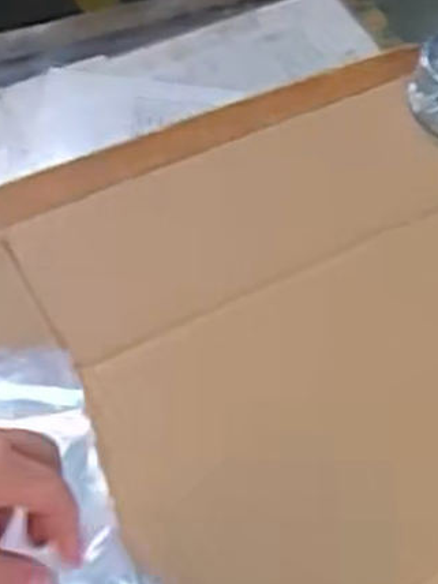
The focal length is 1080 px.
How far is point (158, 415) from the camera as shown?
668 millimetres

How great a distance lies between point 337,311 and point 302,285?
0.099ft

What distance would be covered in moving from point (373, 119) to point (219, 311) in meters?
0.21

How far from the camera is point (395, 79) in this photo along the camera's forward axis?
83.0 cm

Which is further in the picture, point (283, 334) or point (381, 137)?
point (381, 137)

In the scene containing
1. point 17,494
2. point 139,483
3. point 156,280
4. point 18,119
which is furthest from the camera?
point 18,119

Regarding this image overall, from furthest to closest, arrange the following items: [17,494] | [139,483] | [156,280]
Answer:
1. [156,280]
2. [139,483]
3. [17,494]

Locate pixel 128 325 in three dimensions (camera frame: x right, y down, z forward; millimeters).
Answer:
(-58, 21, 692)

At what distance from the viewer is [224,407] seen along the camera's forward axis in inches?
26.45

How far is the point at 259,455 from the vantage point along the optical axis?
0.66m

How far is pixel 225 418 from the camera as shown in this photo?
0.67 m

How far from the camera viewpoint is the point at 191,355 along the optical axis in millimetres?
688

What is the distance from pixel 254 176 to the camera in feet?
2.54

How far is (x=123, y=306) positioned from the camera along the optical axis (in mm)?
697

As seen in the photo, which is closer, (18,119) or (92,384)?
(92,384)

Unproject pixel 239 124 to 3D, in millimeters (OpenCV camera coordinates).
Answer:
(15, -126, 801)

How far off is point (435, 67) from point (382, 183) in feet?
0.37

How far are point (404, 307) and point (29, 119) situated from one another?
0.31 m

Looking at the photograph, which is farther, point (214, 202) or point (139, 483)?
point (214, 202)

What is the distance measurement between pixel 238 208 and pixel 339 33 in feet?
0.66

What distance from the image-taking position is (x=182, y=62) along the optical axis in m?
0.84

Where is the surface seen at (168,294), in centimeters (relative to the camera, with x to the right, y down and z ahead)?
(-3.3, 0.1, 71.1)

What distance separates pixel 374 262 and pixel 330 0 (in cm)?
26.1
